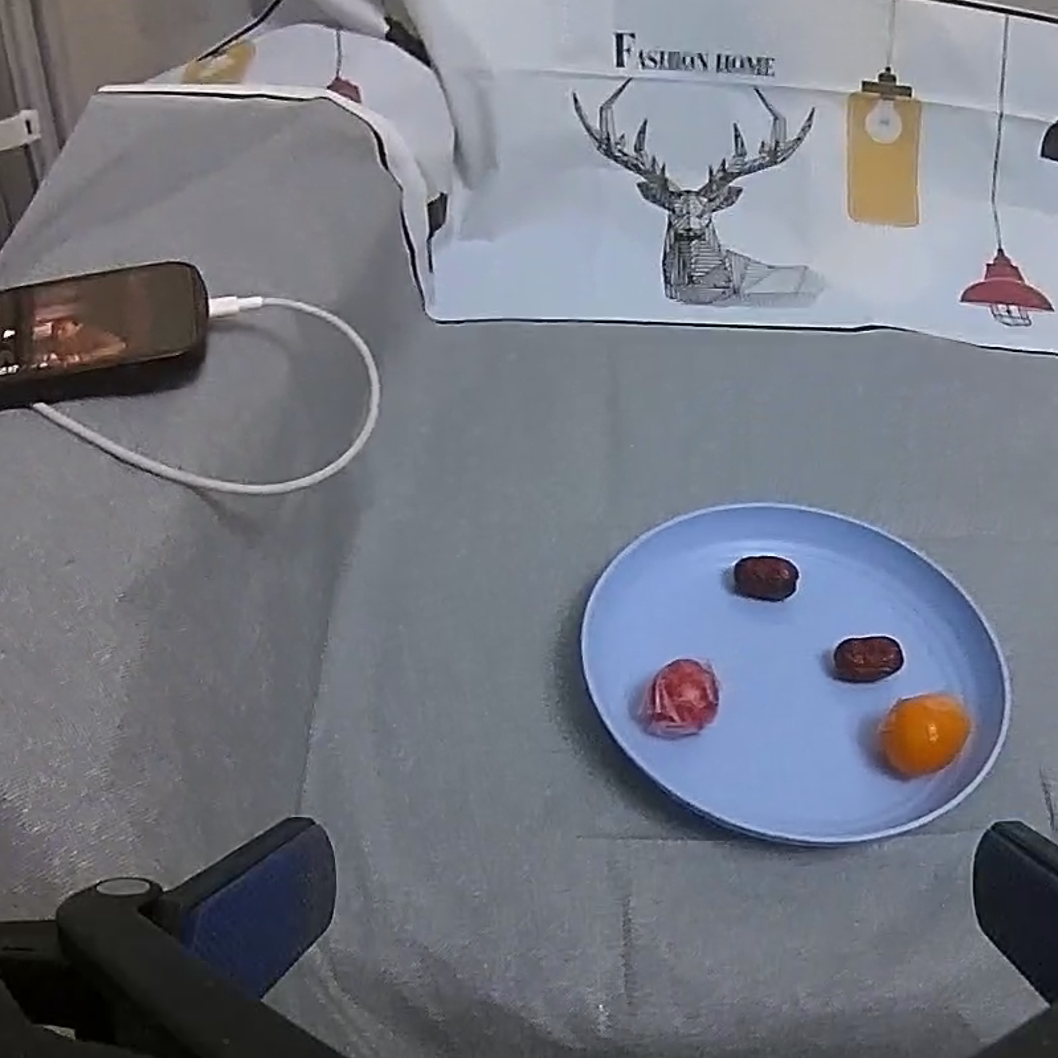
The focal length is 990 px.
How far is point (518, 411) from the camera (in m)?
0.591
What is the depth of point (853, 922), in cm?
37.4
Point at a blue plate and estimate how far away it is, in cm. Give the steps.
Position in the image: (678, 768)
Opposite edges: (579, 641), (1009, 710)
Apparent size = √((1009 − 579)² + (710 − 641)²) = 436 px
Actual size ≈ 19.9 cm
Distance from the camera = focal length × actual size / apparent size = 990 × 19.9 / 436 = 45.2 cm
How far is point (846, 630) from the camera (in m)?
0.478
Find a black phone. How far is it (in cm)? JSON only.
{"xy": [19, 347], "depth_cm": 31.2}
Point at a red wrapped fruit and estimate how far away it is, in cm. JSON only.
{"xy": [685, 698], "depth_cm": 41.7}
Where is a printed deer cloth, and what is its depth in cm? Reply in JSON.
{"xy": [956, 212], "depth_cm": 73.6}
